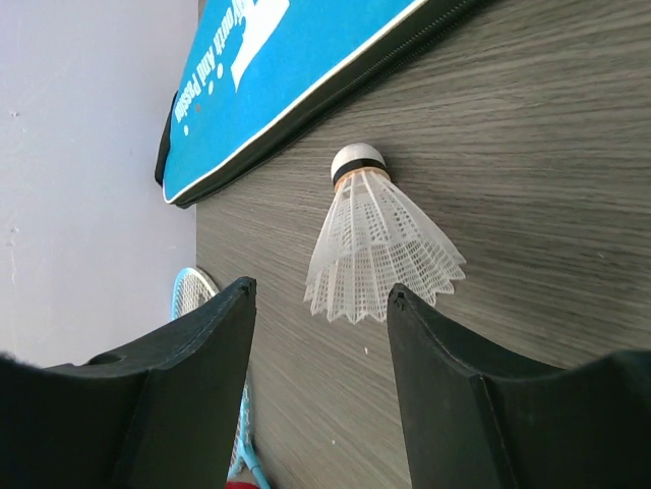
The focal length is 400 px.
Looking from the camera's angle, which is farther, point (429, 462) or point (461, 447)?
point (429, 462)

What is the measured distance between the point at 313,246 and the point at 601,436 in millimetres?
212

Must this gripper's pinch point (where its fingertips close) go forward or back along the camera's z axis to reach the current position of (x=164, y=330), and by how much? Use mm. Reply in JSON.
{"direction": "back", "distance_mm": 54}

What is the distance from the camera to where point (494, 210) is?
5.80 inches

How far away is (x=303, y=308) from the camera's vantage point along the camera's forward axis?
0.26 meters

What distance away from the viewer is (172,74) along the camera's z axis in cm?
47.2

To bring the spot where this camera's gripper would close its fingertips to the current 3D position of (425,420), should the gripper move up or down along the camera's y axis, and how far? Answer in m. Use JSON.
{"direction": "down", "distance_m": 0.024}

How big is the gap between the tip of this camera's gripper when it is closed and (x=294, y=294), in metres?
0.12

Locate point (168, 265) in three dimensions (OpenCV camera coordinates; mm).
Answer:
(-204, 27, 510)

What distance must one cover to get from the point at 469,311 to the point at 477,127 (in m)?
0.07

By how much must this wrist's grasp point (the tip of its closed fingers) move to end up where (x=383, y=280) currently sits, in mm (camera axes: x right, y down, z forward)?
(28, -2, 27)

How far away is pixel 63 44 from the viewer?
406mm

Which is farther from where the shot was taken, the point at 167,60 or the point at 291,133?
the point at 167,60

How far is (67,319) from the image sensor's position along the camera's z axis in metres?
0.46

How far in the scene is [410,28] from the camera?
0.511 ft

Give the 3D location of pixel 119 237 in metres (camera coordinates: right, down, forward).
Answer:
(-0.247, -0.007, 0.471)

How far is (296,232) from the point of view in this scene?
26.4 centimetres

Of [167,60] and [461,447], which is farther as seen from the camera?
[167,60]

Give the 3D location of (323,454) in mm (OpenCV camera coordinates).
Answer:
(-2, 133, 250)

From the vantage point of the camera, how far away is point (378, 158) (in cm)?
17.9

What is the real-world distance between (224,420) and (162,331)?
0.03 m

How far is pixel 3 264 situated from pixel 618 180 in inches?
20.39

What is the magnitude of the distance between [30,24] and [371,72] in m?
0.40

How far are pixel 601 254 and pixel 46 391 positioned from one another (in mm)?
137

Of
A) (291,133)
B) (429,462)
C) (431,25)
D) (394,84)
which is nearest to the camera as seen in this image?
(429,462)

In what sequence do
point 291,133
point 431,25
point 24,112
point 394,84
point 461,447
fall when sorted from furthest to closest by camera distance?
point 24,112, point 291,133, point 394,84, point 431,25, point 461,447

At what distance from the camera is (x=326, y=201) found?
0.23 meters
